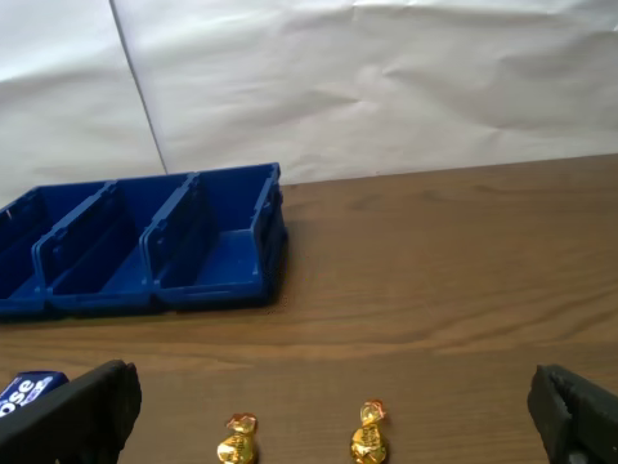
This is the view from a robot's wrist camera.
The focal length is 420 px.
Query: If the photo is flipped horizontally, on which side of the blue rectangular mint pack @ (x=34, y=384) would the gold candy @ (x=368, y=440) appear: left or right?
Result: left
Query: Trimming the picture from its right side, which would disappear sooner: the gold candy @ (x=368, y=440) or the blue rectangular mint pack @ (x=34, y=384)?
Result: the gold candy
